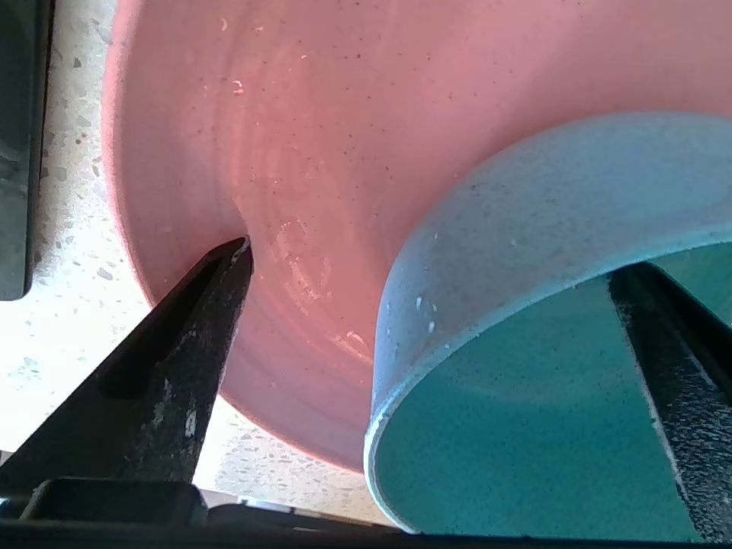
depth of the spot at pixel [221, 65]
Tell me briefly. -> Estimated at 4.2 inches.
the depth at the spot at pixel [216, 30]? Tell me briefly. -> The depth is 4.0 inches.
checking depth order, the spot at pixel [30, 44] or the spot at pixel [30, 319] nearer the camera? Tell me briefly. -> The spot at pixel [30, 44], I think.
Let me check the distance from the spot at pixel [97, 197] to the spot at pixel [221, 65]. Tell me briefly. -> My estimate is 2.3 inches.
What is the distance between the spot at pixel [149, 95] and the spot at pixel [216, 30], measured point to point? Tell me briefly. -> It's about 0.8 inches.
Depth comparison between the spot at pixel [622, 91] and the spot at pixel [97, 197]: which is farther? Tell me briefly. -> The spot at pixel [97, 197] is further away.
